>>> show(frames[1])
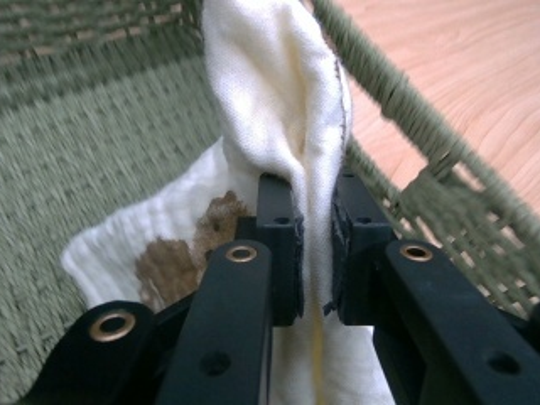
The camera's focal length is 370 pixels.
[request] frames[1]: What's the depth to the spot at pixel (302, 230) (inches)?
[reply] ~4 inches
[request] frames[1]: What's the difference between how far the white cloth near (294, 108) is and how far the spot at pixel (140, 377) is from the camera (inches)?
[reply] ~2 inches
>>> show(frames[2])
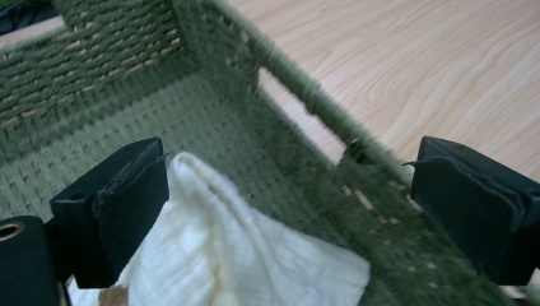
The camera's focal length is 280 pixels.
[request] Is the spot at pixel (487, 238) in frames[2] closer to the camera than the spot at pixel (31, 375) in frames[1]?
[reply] yes
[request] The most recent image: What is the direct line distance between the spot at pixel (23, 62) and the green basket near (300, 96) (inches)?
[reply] ~9 inches
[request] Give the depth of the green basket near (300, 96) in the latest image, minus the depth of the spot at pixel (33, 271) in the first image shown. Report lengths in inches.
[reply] -2 inches
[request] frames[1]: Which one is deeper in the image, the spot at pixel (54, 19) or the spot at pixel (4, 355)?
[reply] the spot at pixel (54, 19)
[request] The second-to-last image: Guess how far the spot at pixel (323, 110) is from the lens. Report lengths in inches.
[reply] ~4 inches
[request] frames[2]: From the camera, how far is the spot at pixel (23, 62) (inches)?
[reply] ~9 inches
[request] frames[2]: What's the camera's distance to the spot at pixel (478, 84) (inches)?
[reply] ~12 inches
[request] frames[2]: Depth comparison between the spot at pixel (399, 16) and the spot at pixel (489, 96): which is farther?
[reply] the spot at pixel (399, 16)
